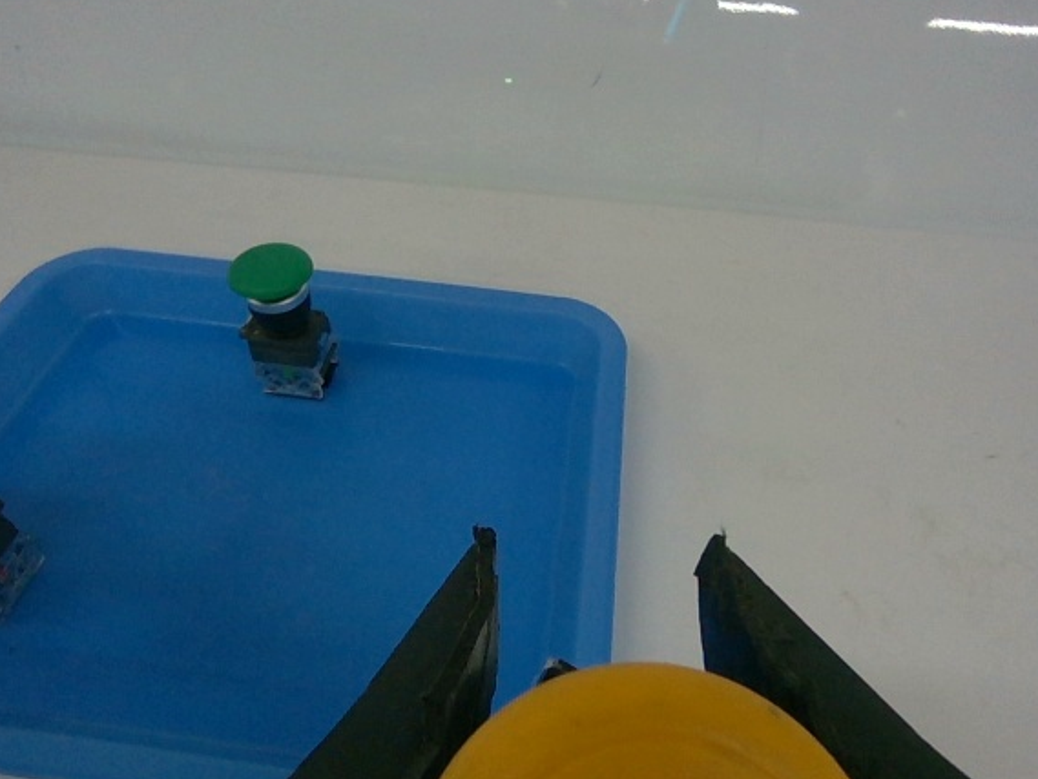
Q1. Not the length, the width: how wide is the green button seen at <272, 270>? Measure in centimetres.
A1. Something like 3.7 centimetres.

